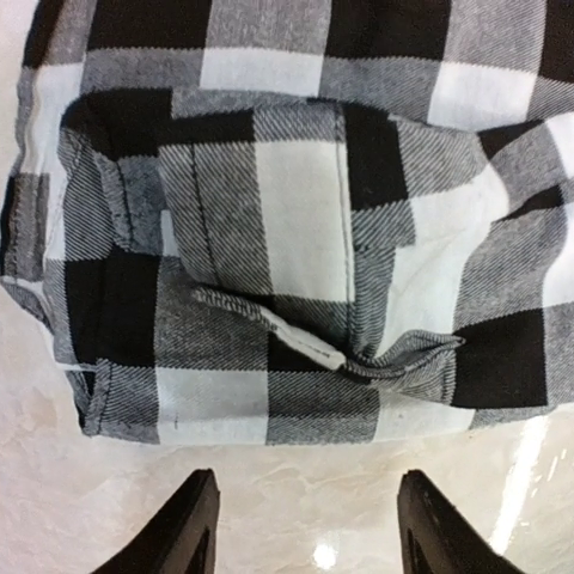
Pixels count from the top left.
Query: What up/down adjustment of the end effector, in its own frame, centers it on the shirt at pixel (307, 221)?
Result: 6.0 cm up.
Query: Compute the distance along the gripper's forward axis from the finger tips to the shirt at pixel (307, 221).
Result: Approximately 2.8 cm.
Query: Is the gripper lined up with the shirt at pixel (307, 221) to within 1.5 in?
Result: No.
